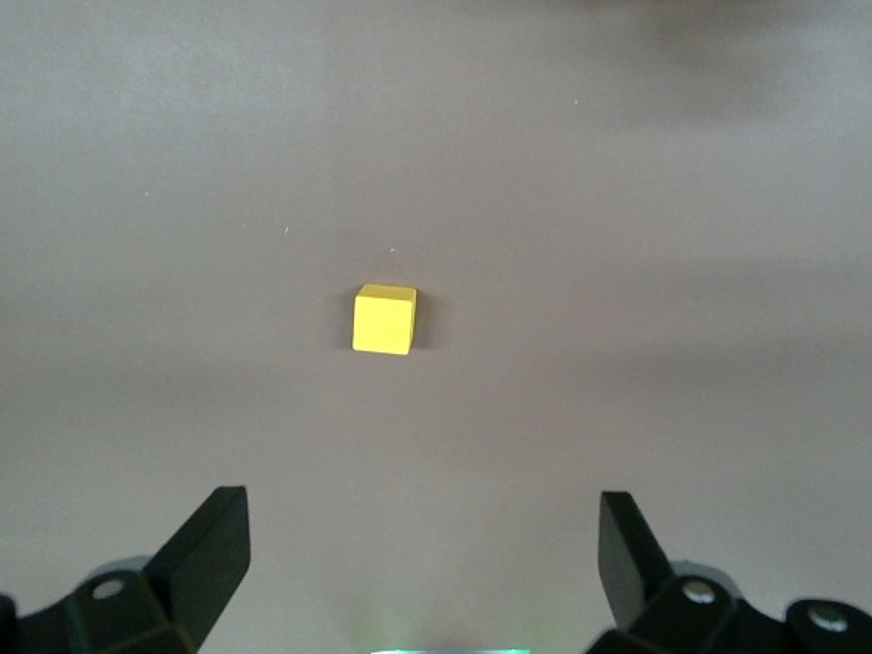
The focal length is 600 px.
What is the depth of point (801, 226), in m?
0.55
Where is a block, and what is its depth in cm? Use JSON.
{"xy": [382, 319], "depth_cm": 52.4}
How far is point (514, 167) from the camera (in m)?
0.54
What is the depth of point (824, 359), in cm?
57.8
